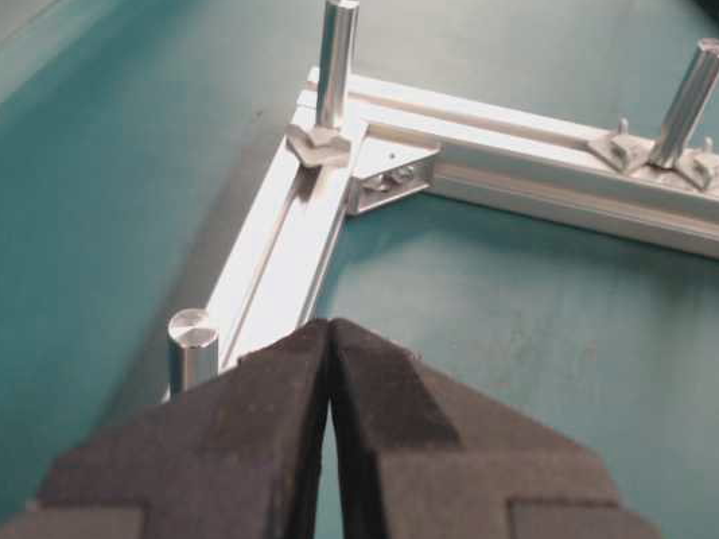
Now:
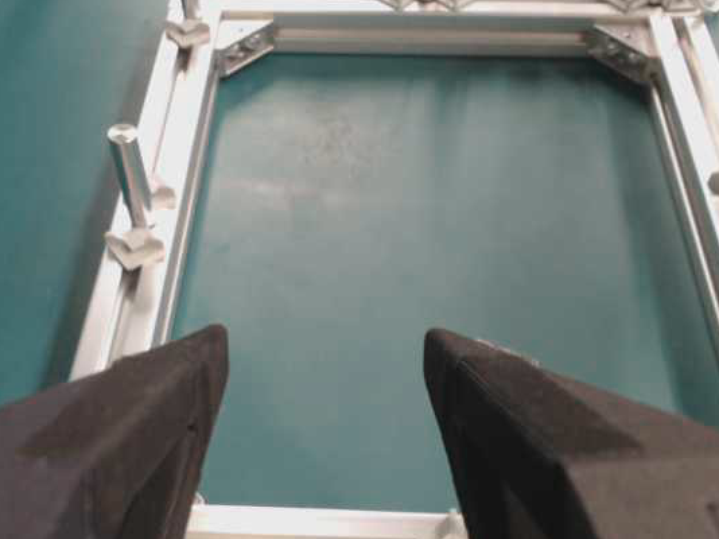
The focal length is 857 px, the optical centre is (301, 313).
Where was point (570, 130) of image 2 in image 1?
out of view
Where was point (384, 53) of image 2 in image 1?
[584, 226]
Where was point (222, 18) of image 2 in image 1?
[368, 133]
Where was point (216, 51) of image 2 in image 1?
[352, 180]
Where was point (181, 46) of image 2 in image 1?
[304, 163]
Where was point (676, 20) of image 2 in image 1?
out of view
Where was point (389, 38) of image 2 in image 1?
[598, 208]
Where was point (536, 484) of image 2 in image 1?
on the gripper
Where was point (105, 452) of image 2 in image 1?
on the gripper
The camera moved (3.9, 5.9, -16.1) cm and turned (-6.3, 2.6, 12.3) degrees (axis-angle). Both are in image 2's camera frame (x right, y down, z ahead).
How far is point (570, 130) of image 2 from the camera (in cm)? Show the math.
In image 1: out of view, so can't triangulate
Depth ≈ 47.5 cm
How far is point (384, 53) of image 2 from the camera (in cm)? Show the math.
In image 1: (584, 226)
Lens distortion: small
Without the rotation = (584, 226) rotated by (6.3, -2.6, -12.3) degrees = (512, 77)
Disparity in x = 512 - 384 = 128 px
Pixels from centre = 512 - 301 = 211 px
Depth = (focal length × move right - pixels from centre × move ahead) / disparity = (857 × 3.9 - 211 × (-16.1)) / 128 = (3342.3 - (-3397.1)) / 128 = 6739.4 / 128 = 52.7 cm
